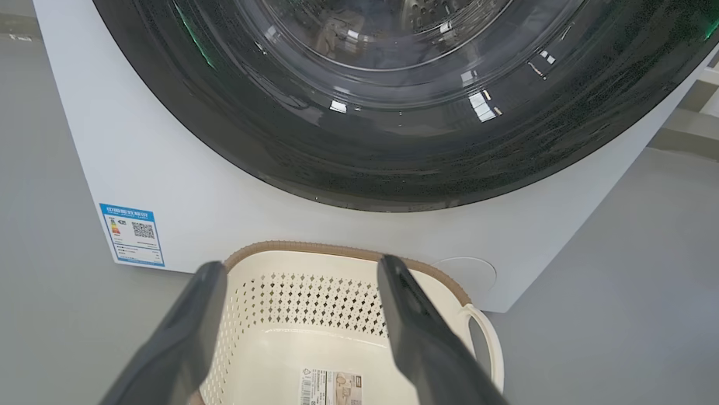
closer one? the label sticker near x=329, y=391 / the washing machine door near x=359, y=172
washing machine door

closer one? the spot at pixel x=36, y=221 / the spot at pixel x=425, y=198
spot at pixel x=425, y=198

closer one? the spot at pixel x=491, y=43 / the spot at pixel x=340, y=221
spot at pixel x=491, y=43

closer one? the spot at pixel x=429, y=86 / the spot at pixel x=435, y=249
spot at pixel x=429, y=86

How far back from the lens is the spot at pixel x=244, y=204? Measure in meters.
0.417

